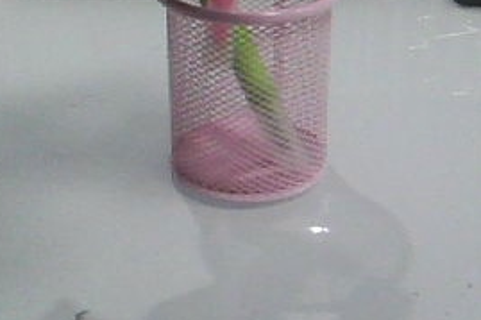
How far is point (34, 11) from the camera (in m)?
0.67
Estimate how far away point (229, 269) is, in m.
0.38
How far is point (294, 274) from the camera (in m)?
0.38
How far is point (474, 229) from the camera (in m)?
0.41
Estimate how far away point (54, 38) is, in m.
0.62
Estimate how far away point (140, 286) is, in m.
0.37
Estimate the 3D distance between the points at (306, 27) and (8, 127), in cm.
20.0
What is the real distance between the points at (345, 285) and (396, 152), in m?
0.12
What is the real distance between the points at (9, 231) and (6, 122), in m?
0.11
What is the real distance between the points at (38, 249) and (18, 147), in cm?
9.7
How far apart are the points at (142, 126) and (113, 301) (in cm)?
15.6
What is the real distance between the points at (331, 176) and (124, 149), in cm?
11.5
